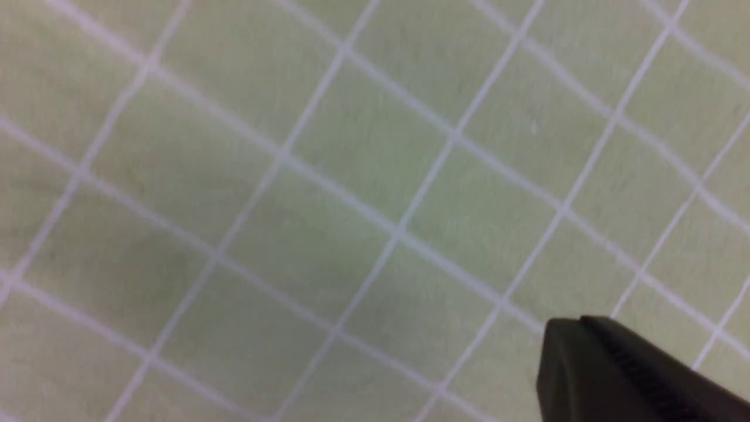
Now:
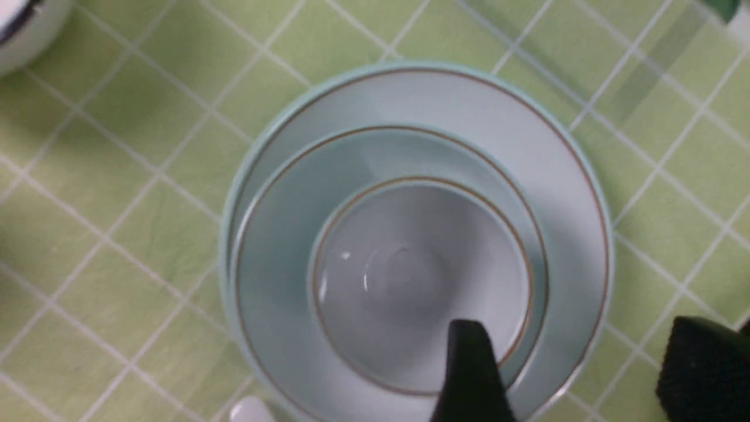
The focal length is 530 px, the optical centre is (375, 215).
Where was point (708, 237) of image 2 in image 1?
out of view
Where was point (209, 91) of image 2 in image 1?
out of view
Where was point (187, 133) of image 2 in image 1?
out of view
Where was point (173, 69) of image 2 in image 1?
out of view
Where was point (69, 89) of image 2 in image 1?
out of view
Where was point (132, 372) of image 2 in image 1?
out of view
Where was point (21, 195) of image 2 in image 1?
out of view
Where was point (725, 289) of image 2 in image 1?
out of view
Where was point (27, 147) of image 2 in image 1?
out of view
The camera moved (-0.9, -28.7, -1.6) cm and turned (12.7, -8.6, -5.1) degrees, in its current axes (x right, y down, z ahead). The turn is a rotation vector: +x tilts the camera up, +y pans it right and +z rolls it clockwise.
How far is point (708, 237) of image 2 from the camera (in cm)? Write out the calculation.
In image 1: out of view, so can't triangulate
Estimated depth ≈ 22.5 cm
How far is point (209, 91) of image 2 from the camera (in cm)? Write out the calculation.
In image 1: out of view, so can't triangulate
Estimated depth ≈ 21.9 cm
